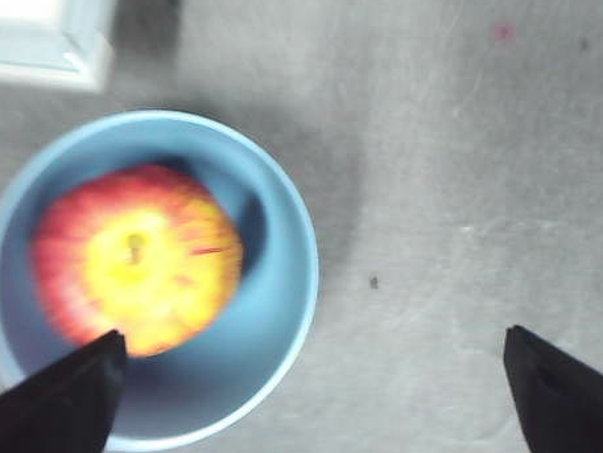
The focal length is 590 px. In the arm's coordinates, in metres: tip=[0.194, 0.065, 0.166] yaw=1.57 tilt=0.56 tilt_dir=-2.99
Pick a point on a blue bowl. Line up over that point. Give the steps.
Blue bowl: at (267, 366)
Where the gripper would land: (343, 328)
Offset right in the picture ≈ -0.026 m
Offset up in the picture ≈ -0.012 m
Picture right, in the arm's axes = (cos(yaw), sin(yaw)) = (cos(1.57), sin(1.57)) = (0.001, 1.000)
Picture up, in the arm's axes = (-sin(yaw), cos(yaw)) = (-1.000, 0.001)
Move = offset right · picture right + offset up · picture up = -0.026 · (0.001, 1.000) + (-0.012) · (-1.000, 0.001) = (0.012, -0.026) m
New position = tip + move = (0.194, 0.065) + (0.012, -0.026) = (0.206, 0.039) m
Length of the move = √(0.012² + (-0.026)²) = 0.029 m
Lined up before moving (within 0.02 m)? 0.029 ≥ 0.02, so no
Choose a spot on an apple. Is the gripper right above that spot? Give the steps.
Apple: at (140, 258)
Where the gripper would land: (343, 328)
Offset right in the picture ≈ -0.069 m
Offset up in the picture ≈ 0.025 m
Picture right, in the arm's axes = (cos(yaw), sin(yaw)) = (cos(1.57), sin(1.57)) = (0.001, 1.000)
Picture up, in the arm's axes = (-sin(yaw), cos(yaw)) = (-1.000, 0.001)
Move = offset right · picture right + offset up · picture up = -0.069 · (0.001, 1.000) + 0.025 · (-1.000, 0.001) = (-0.025, -0.069) m
New position = tip + move = (0.194, 0.065) + (-0.025, -0.069) = (0.169, -0.004) m
Length of the move = √((-0.025)² + (-0.069)²) = 0.073 m
Lined up (within 0.02 m)? 0.073 ≥ 0.02, so no
